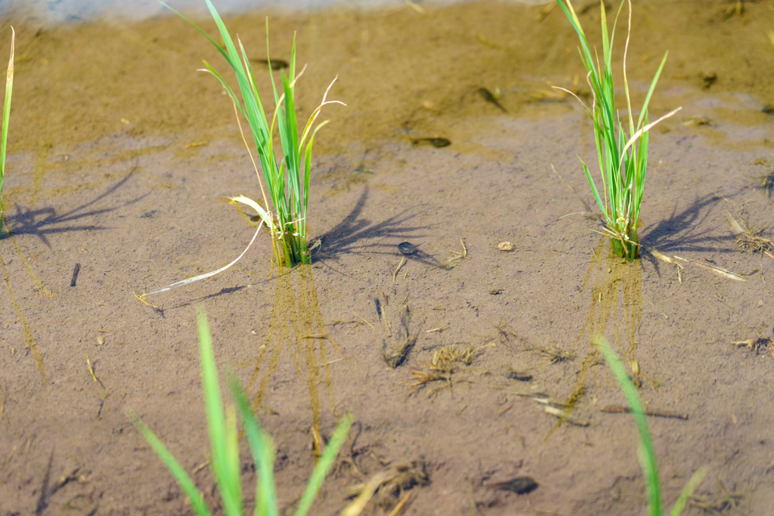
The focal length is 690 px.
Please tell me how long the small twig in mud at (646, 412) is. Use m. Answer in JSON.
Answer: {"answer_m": 0.063}
